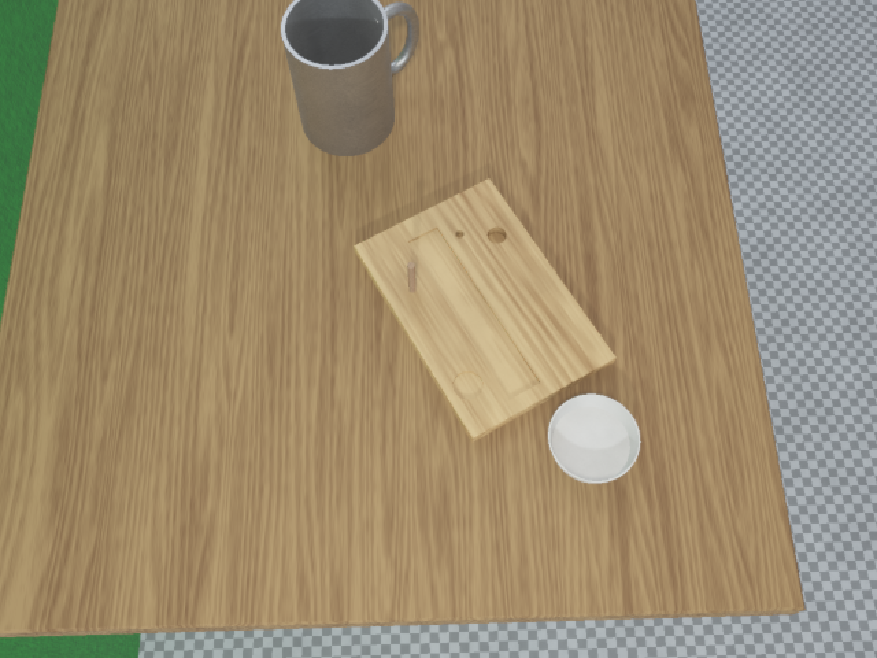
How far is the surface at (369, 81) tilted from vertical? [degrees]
0
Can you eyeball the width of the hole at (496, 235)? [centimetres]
1.5
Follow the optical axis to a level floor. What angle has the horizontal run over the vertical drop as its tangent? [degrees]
24
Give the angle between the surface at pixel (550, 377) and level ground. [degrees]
0
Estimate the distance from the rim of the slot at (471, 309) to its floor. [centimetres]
0.3
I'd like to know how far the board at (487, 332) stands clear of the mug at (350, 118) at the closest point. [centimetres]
7.8
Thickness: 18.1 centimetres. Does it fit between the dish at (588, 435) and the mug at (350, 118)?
yes
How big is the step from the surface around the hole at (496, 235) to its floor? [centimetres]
1.0
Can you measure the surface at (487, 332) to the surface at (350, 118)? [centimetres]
19.9
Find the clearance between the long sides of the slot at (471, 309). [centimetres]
2.6
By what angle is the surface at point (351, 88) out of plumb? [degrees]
0
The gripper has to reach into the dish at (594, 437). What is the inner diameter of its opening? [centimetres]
6.2
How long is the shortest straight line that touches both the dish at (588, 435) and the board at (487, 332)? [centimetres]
1.3
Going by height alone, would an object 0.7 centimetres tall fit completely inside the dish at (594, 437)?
yes
